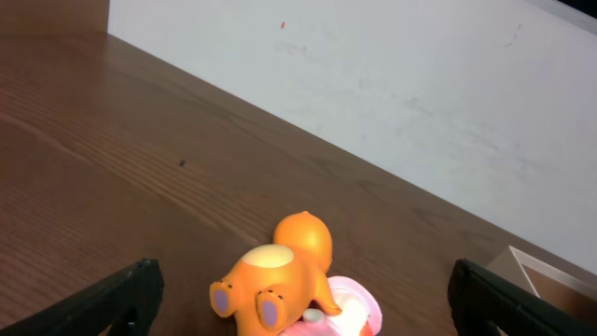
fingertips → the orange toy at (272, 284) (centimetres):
12.8
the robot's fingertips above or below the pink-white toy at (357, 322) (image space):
above
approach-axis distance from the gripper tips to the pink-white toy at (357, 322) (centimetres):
8.8
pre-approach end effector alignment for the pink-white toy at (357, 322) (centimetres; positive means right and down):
4.5, 14.0
